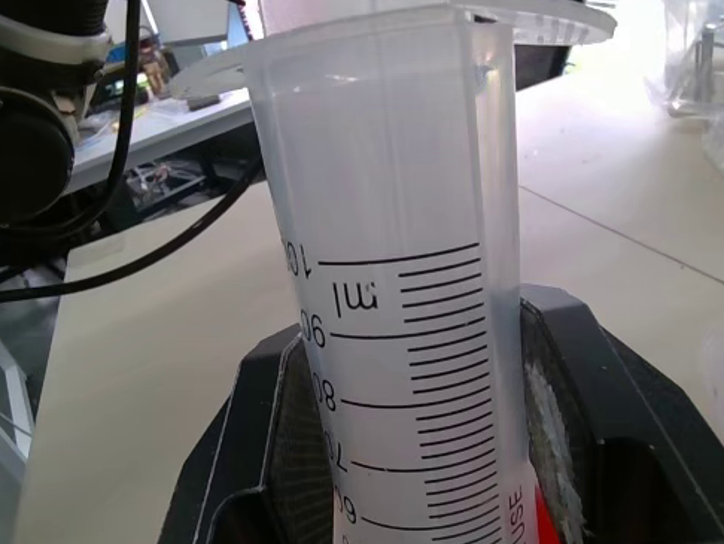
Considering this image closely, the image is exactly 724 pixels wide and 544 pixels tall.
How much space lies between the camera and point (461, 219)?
73 mm

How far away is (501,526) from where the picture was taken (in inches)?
3.43

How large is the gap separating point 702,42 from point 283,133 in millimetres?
479

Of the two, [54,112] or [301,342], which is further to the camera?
[54,112]

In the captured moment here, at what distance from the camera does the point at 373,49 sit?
68mm

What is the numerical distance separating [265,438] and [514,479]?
0.137 ft

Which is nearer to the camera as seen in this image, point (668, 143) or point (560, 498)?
point (560, 498)

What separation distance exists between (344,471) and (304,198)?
0.040 m

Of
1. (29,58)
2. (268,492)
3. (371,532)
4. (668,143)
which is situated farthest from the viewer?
(668,143)

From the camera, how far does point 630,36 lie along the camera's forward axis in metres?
0.511

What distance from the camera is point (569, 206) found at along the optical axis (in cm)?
41.0

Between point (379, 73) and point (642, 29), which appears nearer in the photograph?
point (379, 73)

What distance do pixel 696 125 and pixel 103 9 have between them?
44.8cm

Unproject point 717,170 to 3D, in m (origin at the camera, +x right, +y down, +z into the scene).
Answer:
(0.247, -0.070, 0.411)

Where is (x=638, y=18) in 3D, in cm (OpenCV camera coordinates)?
(23.2, -21.2, 50.1)

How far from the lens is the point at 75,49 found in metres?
0.230

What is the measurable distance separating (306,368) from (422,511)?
27 millimetres

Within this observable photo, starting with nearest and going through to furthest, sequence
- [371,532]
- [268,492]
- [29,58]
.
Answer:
[268,492], [371,532], [29,58]

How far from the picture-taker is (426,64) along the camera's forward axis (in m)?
0.069

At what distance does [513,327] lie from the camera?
81mm

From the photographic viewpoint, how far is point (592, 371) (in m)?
0.066

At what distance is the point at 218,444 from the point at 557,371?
0.040 m

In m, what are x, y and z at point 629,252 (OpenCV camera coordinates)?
(0.157, -0.011, 0.347)
